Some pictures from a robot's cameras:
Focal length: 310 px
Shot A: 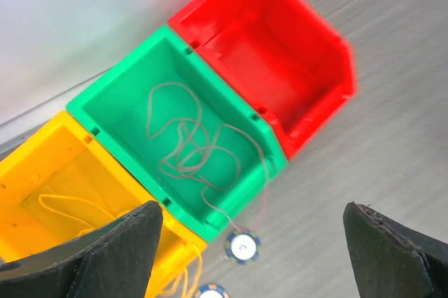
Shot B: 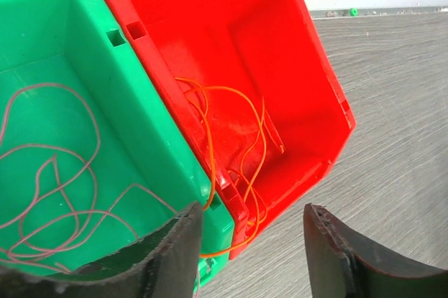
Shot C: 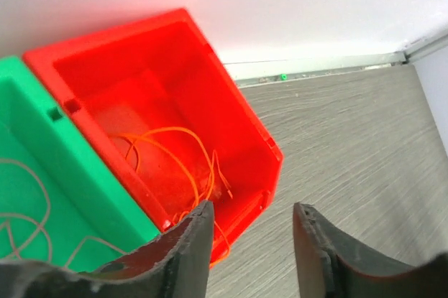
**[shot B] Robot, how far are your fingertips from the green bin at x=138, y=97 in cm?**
Roughly 7.5cm

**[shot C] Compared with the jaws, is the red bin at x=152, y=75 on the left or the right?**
Left

